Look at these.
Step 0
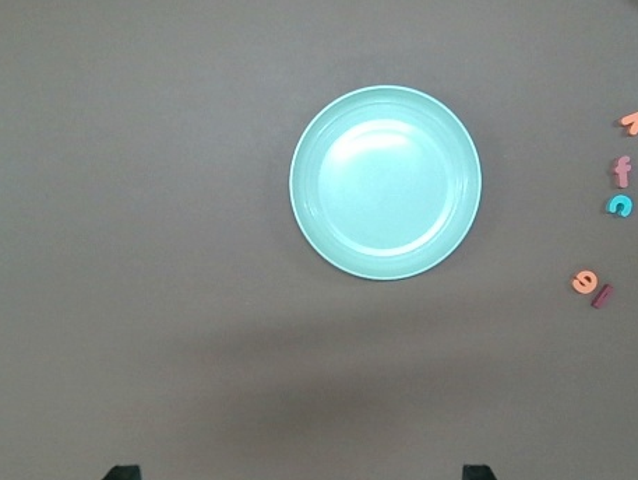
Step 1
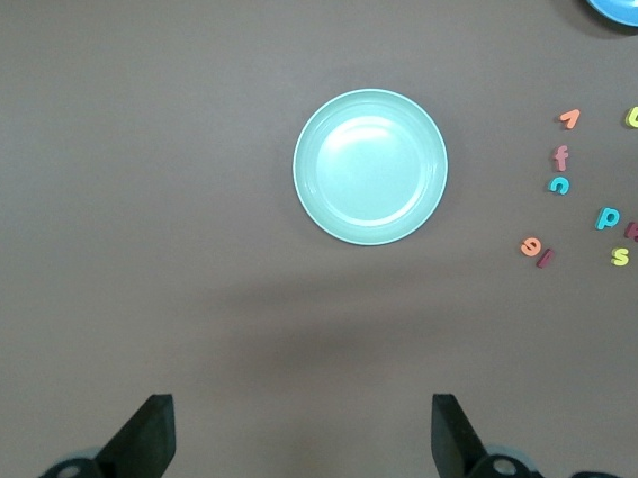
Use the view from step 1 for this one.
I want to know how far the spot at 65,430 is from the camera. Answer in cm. 64.1 cm
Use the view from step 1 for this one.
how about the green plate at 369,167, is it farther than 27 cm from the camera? yes
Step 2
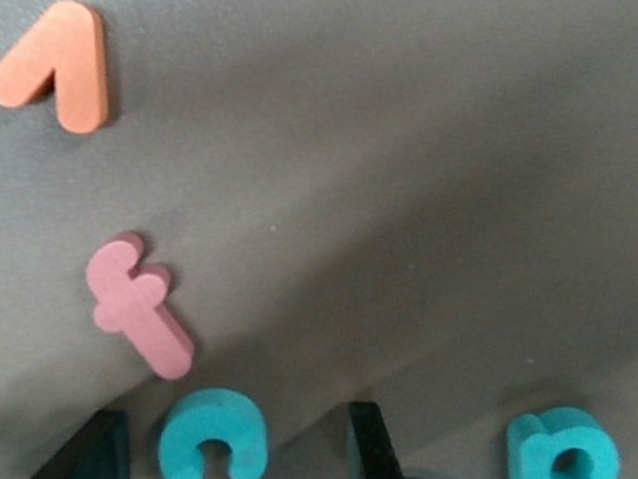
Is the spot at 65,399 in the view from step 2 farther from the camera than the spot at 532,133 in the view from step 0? no
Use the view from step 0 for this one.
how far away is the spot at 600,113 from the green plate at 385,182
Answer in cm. 24.2 cm
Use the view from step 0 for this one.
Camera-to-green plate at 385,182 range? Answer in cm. 57.5 cm
